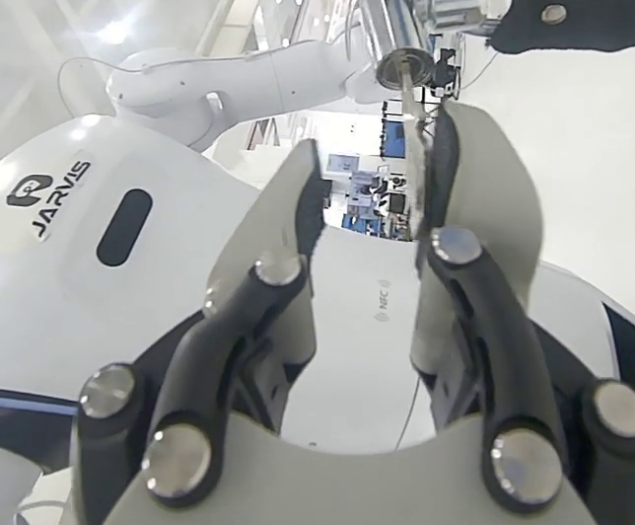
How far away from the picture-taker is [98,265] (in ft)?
1.232

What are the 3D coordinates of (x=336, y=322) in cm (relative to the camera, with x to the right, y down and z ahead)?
(2.3, 5.1, 44.2)

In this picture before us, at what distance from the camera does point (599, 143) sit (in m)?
1.610

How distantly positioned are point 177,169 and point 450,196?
0.388m

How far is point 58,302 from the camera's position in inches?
14.22

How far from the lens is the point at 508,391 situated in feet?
0.226

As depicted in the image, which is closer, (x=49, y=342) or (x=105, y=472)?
(x=105, y=472)

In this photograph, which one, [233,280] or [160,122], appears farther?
[160,122]

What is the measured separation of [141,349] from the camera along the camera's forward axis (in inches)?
14.95

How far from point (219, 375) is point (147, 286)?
1.099 feet

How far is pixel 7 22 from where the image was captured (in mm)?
2983

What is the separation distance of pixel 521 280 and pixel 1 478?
424mm

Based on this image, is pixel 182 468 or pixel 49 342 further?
pixel 49 342

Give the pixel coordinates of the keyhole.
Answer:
[406, 68]

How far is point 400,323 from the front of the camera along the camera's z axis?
0.438 m

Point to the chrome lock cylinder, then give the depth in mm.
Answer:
(387, 13), 141 mm

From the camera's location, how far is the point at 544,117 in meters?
2.082

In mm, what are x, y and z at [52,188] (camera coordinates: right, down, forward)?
(-209, -56, 381)

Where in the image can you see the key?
(418, 151)

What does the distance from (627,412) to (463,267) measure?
31mm
